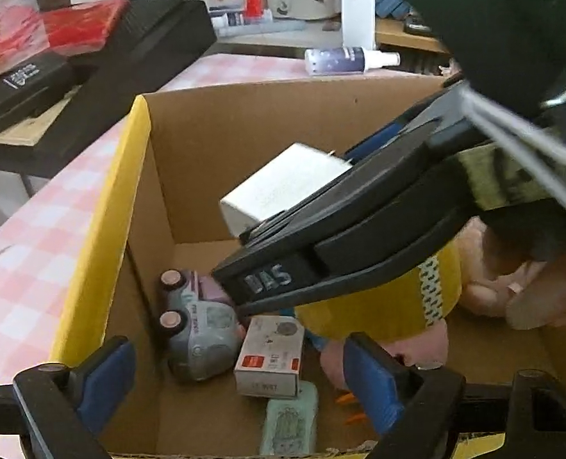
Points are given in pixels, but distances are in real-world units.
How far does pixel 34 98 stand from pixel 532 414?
547mm

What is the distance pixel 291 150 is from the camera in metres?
0.228

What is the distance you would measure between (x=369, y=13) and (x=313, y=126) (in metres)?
0.343

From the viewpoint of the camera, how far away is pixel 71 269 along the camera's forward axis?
31.6 centimetres

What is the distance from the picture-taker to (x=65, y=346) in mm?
129

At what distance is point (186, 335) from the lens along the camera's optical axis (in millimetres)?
225

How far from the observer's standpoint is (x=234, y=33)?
0.679 meters

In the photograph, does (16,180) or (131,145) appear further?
(16,180)

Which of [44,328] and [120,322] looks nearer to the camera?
[120,322]

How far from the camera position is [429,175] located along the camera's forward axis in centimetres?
9.6

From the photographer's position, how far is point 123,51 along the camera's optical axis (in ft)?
1.776

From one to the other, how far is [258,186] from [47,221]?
9.18 inches

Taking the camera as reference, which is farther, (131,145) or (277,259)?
(131,145)

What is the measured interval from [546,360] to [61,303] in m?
0.308

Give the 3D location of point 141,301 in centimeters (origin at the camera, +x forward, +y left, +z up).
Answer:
(21.9, 6.7, -3.5)

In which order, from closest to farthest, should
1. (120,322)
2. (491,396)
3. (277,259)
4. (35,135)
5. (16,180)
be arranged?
(491,396) < (277,259) < (120,322) < (35,135) < (16,180)

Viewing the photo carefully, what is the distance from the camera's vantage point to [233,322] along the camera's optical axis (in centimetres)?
24.2

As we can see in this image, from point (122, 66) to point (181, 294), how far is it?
38.7 cm

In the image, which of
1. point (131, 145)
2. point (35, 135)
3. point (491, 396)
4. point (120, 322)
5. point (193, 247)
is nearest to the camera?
point (491, 396)

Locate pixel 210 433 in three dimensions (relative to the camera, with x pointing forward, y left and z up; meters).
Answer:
(0.219, 0.034, -0.101)

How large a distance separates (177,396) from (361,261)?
0.166m

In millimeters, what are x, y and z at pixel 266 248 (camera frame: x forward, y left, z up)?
(120, 4, -5)

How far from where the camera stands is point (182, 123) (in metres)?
0.272
